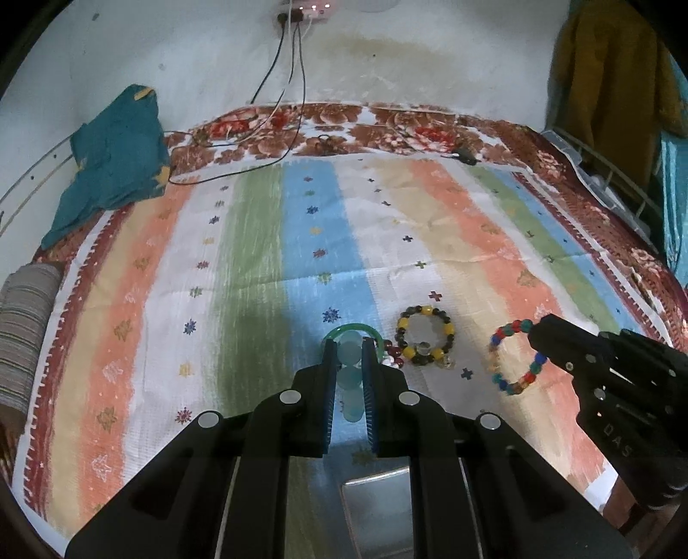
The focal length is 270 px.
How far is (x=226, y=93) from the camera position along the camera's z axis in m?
0.663

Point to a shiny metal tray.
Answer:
[378, 512]

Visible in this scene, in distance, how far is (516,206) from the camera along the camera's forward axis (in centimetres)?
55.5

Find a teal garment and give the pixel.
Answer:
[111,159]

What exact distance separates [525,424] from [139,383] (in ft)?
1.526

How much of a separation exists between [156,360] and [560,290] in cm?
65.1

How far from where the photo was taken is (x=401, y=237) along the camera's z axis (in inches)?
16.74

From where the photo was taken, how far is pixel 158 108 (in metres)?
0.609

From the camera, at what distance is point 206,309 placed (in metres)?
0.313

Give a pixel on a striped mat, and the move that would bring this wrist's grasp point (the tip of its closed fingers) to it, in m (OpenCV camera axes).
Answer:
(430, 241), offset (0.136, -0.106, 0.293)

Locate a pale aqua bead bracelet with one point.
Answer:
(350, 374)

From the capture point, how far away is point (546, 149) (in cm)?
77.9

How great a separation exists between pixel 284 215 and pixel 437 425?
444 mm

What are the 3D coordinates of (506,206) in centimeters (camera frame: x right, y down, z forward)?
(38.8, -19.1, 54.7)

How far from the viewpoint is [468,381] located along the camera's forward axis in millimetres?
270

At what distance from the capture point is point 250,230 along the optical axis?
1.388 feet

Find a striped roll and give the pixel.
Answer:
(25, 318)

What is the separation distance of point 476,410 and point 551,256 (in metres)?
0.405

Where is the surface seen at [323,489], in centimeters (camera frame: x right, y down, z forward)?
(-2.3, 19.0, 19.0)

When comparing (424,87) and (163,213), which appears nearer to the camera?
(163,213)

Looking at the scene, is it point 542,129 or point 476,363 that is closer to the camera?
point 476,363

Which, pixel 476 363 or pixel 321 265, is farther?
pixel 321 265

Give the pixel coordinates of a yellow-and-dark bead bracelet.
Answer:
(425, 336)
